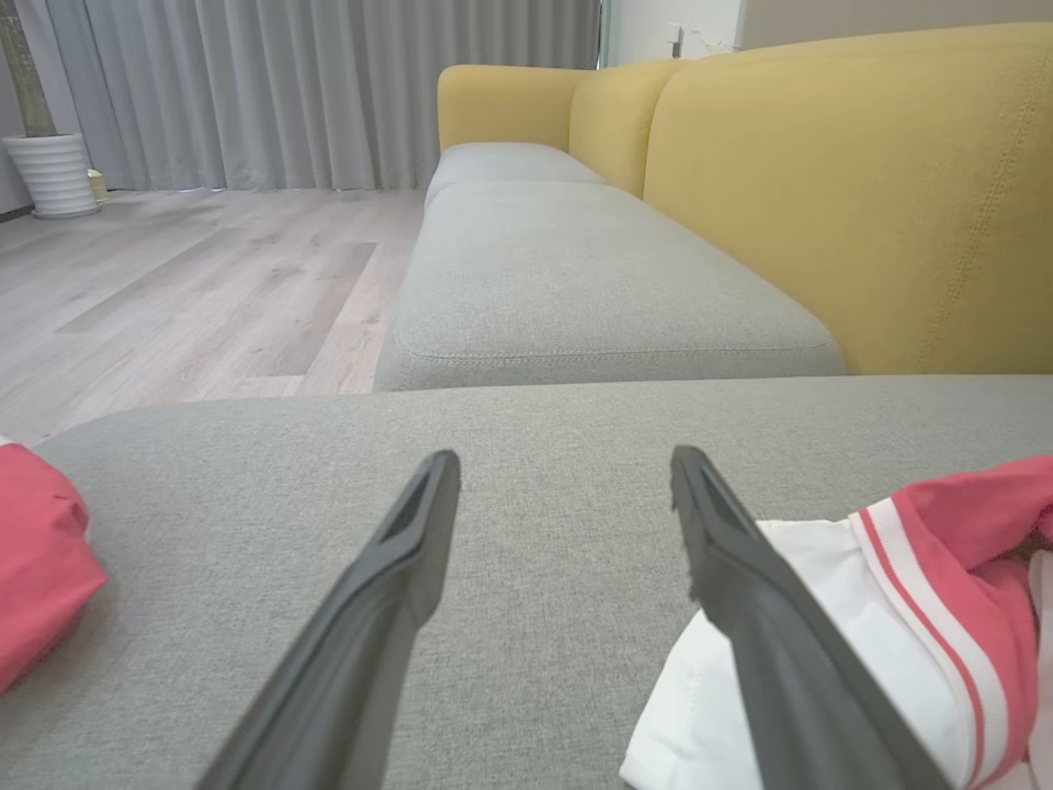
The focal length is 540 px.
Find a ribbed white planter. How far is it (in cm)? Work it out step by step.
Location: (56, 169)
Edges: (24, 181), (88, 167)
Apparent size = sqrt((88 - 24)^2 + (181 - 167)^2) = 66 px
Actual size: about 28.7 cm
Distance from the camera = focal length * actual size / apparent size = 540 * 28.7 / 66 = 234.8 cm
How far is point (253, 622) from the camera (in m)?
0.224
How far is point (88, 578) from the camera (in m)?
0.207
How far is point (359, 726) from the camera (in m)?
0.062
